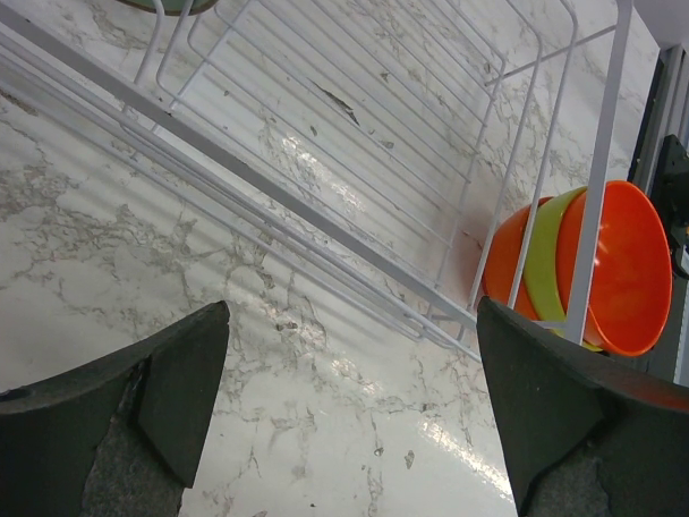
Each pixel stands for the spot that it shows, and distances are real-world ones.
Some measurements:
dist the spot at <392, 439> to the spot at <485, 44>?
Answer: 35 cm.
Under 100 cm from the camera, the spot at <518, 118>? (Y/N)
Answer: Y.
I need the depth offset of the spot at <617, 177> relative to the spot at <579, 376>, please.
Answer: 41 cm.
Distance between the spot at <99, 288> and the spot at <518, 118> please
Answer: 38 cm.
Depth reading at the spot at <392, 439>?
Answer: 28 cm.
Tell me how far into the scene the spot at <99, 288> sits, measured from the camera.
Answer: 21 cm.
